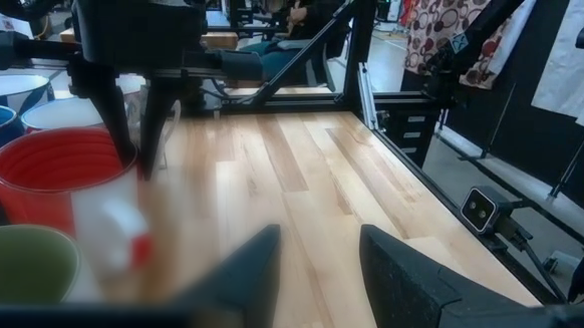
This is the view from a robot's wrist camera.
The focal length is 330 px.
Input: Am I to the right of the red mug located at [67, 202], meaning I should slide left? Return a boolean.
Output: true
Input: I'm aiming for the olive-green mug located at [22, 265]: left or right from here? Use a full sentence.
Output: In this image, the olive-green mug located at [22, 265] sits on the gripper's left.
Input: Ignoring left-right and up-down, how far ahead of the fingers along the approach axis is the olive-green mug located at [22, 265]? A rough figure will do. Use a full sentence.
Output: Looking down the gripper's axis, the fingertips are behind the olive-green mug located at [22, 265] by 67 mm.
